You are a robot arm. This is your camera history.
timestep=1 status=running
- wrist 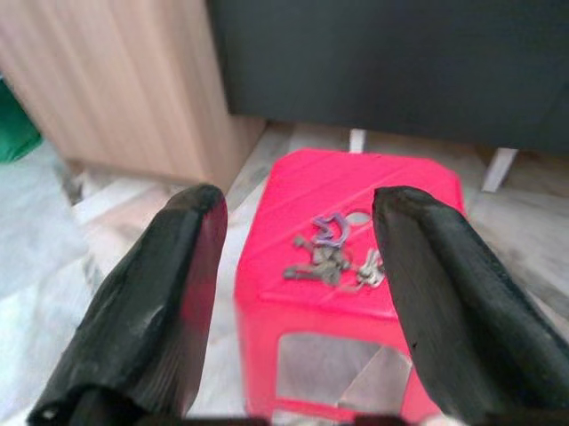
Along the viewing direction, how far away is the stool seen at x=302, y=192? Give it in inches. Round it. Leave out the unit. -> 19
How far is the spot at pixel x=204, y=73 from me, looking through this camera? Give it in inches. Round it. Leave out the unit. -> 35
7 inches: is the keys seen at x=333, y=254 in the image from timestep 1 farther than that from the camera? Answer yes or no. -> yes
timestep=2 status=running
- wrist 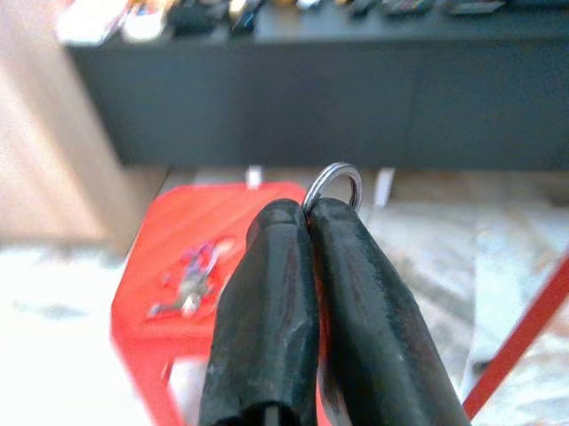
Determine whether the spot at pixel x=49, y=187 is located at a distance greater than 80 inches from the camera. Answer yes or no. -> no
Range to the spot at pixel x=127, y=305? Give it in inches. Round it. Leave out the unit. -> 17
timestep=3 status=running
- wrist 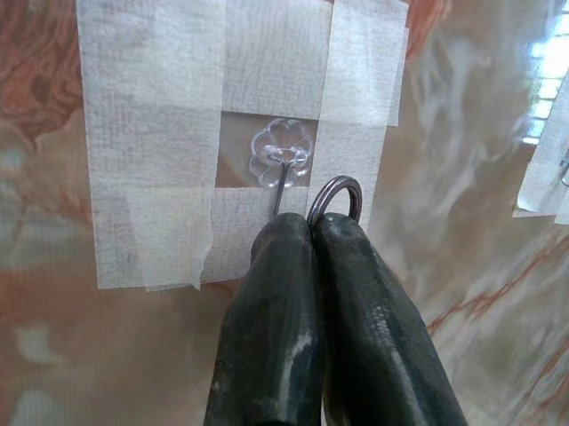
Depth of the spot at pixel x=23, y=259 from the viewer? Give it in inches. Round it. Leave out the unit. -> 3
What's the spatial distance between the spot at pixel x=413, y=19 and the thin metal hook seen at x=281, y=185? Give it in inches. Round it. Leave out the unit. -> 3
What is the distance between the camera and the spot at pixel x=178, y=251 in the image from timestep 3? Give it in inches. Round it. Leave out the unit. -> 4
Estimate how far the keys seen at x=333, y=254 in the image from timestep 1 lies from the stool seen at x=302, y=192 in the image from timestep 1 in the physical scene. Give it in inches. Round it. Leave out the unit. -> 5
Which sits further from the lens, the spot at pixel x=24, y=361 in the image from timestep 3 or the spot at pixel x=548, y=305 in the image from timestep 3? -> spot at pixel x=548, y=305 in the image from timestep 3
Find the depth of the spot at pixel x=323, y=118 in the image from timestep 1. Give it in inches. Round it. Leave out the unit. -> 37
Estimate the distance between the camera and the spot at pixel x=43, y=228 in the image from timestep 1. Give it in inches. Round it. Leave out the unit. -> 42
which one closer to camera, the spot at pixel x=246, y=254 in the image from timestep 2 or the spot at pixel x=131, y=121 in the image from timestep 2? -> spot at pixel x=246, y=254 in the image from timestep 2
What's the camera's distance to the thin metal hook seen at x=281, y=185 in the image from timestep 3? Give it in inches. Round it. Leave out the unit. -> 5
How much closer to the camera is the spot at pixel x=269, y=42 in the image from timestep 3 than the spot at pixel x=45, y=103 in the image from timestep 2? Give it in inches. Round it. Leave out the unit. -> 25
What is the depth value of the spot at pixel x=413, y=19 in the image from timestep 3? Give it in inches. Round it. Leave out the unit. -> 5
